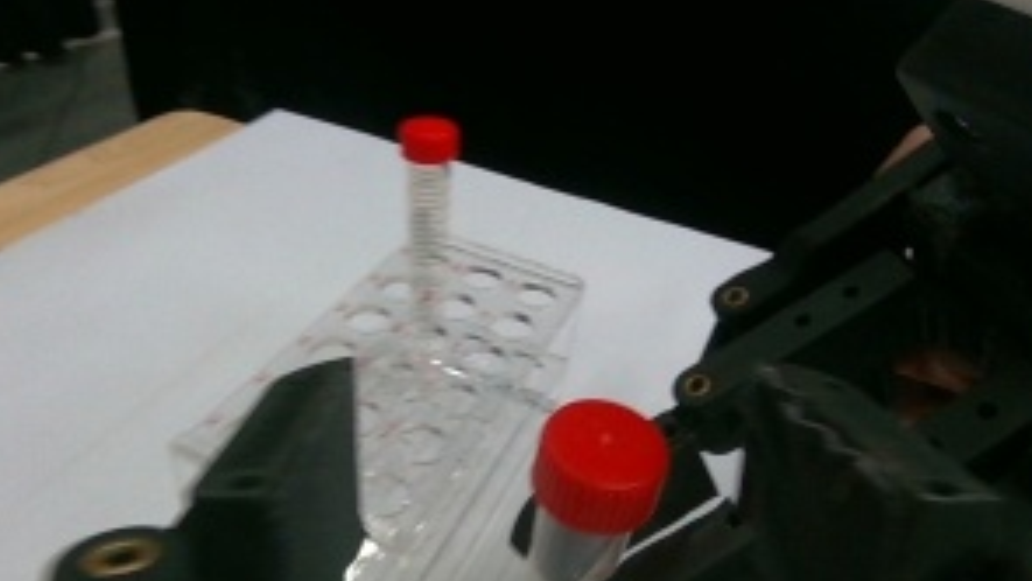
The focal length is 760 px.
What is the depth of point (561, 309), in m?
0.301
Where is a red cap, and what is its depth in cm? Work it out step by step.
Location: (603, 449)
Opposite edges: (583, 531), (618, 403)
Apparent span = √((618 - 583)² + (531 - 403)²) = 133 px
Real span ≈ 2.2 cm
Distance from the camera = focal length · real span / apparent span = 760 · 2.2 / 133 = 12.6 cm
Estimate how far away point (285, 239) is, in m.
0.452
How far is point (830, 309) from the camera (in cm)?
14.8
